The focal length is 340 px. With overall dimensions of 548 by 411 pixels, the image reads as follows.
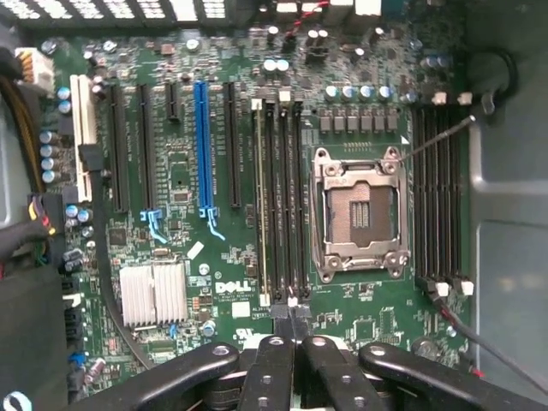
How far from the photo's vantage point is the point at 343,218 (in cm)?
25.8

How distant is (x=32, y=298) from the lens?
0.192m

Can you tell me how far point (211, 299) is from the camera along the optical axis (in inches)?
10.01

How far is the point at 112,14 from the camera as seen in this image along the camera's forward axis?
223 millimetres

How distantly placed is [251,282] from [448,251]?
0.520 feet

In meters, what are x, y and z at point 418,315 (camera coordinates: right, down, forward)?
(0.117, 0.085, 0.270)

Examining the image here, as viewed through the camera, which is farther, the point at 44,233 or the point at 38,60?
the point at 38,60

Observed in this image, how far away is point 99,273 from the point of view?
0.241 meters

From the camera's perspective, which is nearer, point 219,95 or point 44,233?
point 44,233

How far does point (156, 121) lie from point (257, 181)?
0.086m

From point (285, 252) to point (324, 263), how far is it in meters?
0.031

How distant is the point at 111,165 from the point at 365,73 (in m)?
0.199

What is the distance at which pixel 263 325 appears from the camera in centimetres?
25.9

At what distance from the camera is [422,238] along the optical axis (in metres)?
0.265

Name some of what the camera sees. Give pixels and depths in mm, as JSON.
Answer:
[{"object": "empty processor socket", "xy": [360, 209], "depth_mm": 259}]

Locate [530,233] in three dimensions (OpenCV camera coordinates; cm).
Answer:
(16.7, 1.5, 21.6)

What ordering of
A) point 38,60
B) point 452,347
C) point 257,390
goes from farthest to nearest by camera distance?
point 452,347 → point 38,60 → point 257,390

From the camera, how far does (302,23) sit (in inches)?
9.79
